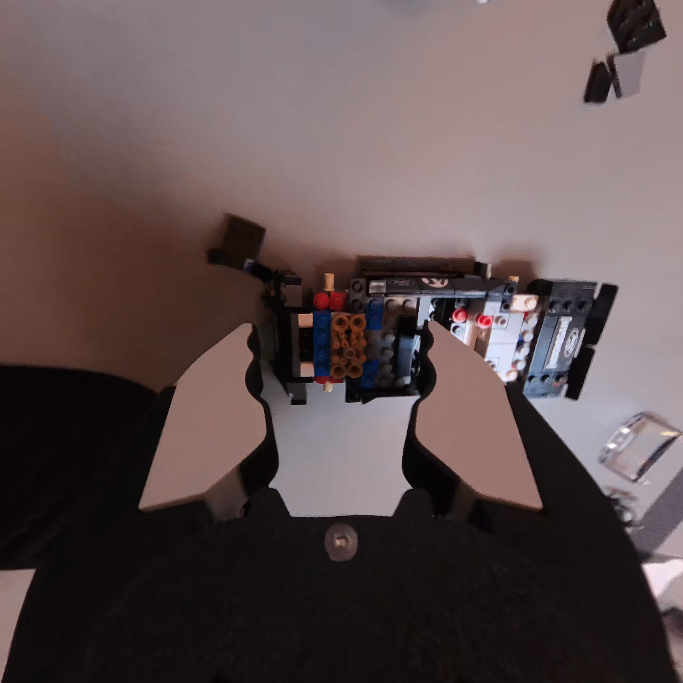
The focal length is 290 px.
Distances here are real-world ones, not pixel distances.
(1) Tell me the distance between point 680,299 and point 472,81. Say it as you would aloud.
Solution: eighteen centimetres
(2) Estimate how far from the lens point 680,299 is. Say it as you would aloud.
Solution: eighteen centimetres
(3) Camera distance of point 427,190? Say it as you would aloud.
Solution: fourteen centimetres
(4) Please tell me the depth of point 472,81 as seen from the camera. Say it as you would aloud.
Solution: thirteen centimetres
